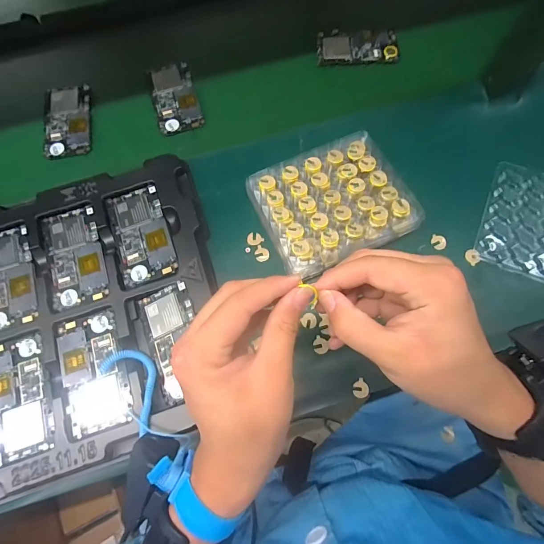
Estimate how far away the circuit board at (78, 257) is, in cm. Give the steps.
Endpoints: (63, 211), (82, 304)
Real size: about 11.5 cm
Apparent size = sqrt((82 - 63)^2 + (304 - 211)^2) = 95 px
Focal length: about 350 px
Distance from the camera = focal length * real size / apparent size = 350 * 11.5 / 95 = 42.4 cm
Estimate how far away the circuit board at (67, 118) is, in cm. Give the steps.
Endpoints: (66, 87), (68, 157)
Real size: about 10.1 cm
Apparent size = sqrt((68 - 66)^2 + (157 - 87)^2) = 70 px
Distance from the camera = focal length * real size / apparent size = 350 * 10.1 / 70 = 50.5 cm
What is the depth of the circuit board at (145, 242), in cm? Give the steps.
Endpoints: (128, 190), (153, 281)
Real size: about 11.5 cm
Apparent size = sqrt((153 - 128)^2 + (281 - 190)^2) = 94 px
Distance from the camera = focal length * real size / apparent size = 350 * 11.5 / 94 = 42.8 cm
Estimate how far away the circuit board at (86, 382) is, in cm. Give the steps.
Endpoints: (78, 318), (104, 430)
Real size: about 12.7 cm
Apparent size = sqrt((104 - 78)^2 + (430 - 318)^2) = 115 px
Distance from the camera = focal length * real size / apparent size = 350 * 12.7 / 115 = 38.7 cm
